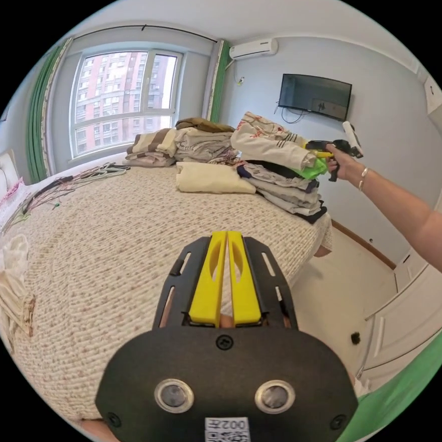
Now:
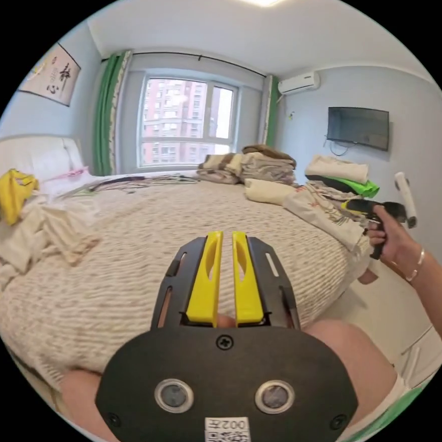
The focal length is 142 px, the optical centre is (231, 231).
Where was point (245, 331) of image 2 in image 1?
on the gripper
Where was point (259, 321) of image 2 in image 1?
on the gripper
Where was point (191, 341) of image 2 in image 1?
on the gripper
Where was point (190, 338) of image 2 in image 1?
on the gripper
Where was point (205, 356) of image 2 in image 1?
on the gripper
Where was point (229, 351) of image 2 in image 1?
on the gripper
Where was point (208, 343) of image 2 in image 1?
on the gripper
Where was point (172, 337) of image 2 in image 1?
on the gripper
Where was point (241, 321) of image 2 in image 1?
on the gripper
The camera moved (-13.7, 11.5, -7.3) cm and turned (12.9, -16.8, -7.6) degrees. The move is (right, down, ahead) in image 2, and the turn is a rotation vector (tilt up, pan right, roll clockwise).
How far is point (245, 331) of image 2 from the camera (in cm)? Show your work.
Match in image 1: it moves with the camera, so can't triangulate
Depth ≈ 5.0 cm
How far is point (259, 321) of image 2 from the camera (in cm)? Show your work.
Match in image 1: it moves with the camera, so can't triangulate
Depth ≈ 6.0 cm
